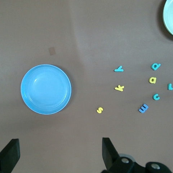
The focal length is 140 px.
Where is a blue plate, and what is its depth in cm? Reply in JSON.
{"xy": [46, 89], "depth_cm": 56.3}
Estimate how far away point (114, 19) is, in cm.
53.1
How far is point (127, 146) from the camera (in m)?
0.599
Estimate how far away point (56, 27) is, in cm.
53.6
